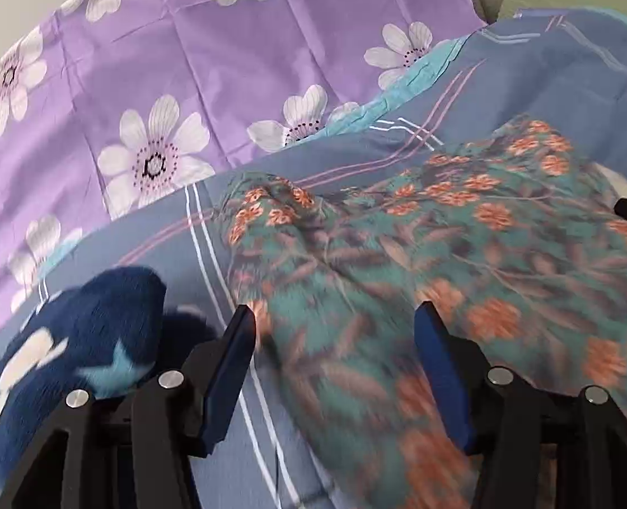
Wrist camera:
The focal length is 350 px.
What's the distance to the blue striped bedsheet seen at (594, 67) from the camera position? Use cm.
about 31.1 centimetres

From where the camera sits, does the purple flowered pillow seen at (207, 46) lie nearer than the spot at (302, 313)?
no

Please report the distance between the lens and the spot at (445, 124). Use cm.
about 39.7 centimetres

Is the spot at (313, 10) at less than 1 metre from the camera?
yes

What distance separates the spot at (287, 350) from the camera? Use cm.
about 13.2 centimetres

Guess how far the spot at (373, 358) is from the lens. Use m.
about 0.121 metres

